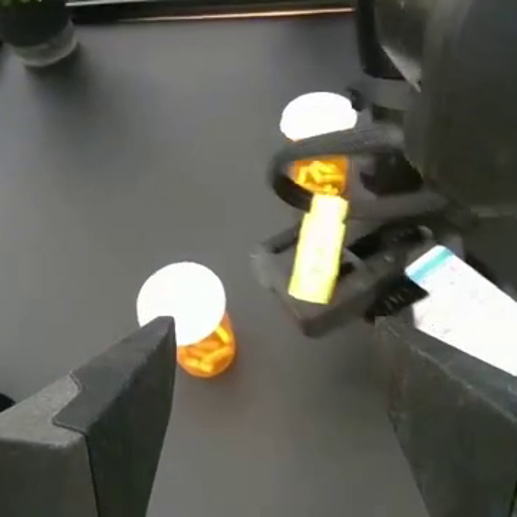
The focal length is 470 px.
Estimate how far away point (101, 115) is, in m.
0.437
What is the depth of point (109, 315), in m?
0.320
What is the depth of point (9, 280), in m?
0.350
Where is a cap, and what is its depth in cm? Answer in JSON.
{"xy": [183, 293], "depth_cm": 24.2}
